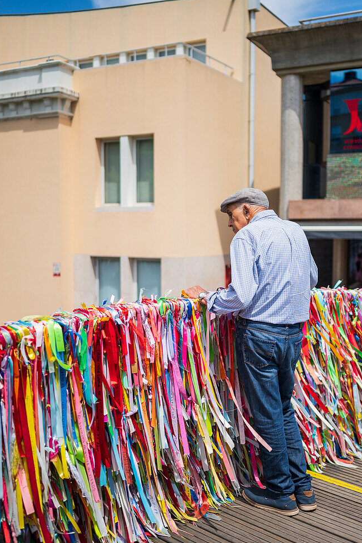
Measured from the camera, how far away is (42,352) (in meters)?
2.25

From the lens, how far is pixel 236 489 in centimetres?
303

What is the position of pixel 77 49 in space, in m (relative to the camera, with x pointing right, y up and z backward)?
(-3.13, 6.69, -16.38)

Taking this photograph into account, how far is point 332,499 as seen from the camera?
303 centimetres

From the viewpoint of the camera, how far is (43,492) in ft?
7.31

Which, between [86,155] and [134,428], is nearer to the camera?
[134,428]

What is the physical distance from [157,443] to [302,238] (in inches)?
51.0

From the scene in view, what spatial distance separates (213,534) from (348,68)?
1173 cm

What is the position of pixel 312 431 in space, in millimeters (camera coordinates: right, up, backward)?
(830, -1012, -3413)

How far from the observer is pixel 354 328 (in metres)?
3.85

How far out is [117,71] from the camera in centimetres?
1267

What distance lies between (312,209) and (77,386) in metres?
10.7

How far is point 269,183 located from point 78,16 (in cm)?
763

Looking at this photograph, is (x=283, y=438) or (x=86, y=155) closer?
(x=283, y=438)

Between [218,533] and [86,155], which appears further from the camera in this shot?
[86,155]

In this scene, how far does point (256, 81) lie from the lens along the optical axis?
14.7 meters

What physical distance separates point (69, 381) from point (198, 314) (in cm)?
82

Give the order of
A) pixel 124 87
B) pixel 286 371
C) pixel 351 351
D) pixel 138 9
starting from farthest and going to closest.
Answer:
pixel 138 9 > pixel 124 87 > pixel 351 351 > pixel 286 371

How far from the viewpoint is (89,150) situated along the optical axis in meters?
13.1

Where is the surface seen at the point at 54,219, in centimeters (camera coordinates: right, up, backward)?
(-306, 126, -1323)

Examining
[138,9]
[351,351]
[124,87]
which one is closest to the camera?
[351,351]

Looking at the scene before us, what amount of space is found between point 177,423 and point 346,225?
1018cm

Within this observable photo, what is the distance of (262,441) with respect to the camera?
280cm
